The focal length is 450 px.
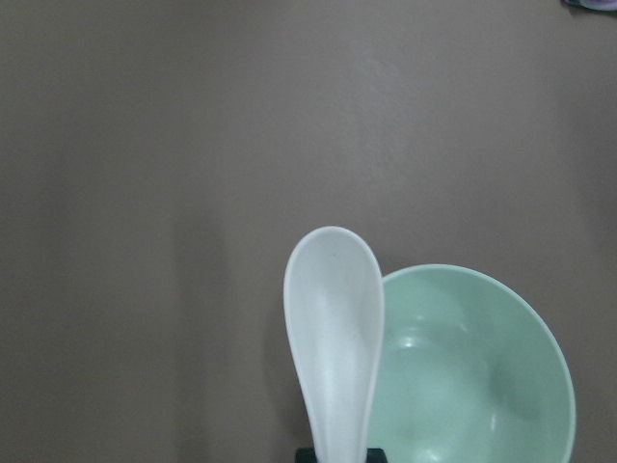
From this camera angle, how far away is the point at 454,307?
26.7 cm

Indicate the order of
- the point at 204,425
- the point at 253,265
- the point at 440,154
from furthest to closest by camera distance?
the point at 440,154 > the point at 253,265 > the point at 204,425

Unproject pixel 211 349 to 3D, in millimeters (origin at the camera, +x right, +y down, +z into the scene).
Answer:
(-60, 71, 274)

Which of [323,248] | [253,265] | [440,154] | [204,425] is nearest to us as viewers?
[323,248]

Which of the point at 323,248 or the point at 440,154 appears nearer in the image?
the point at 323,248

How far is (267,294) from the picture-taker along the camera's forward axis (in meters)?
0.290

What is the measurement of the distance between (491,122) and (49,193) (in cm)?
33.0

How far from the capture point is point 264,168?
0.321 metres

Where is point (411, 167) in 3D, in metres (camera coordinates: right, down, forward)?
(0.077, -0.050, 0.336)

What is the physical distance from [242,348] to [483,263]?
0.176 meters

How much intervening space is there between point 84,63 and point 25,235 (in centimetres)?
13.8

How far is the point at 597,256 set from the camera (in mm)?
330

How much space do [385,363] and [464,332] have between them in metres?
0.052

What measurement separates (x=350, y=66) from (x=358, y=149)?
0.076m

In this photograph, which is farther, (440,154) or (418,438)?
(440,154)

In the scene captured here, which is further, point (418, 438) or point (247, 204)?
point (247, 204)

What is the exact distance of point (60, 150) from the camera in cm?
30.7

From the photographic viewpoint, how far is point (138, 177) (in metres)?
0.307

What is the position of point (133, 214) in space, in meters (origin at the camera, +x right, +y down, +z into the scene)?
(-0.116, -0.013, 0.298)

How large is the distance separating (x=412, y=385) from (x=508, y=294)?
0.078 m

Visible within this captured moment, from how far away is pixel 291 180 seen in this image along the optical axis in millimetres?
320

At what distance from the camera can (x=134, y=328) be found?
273mm

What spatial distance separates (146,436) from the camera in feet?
0.832
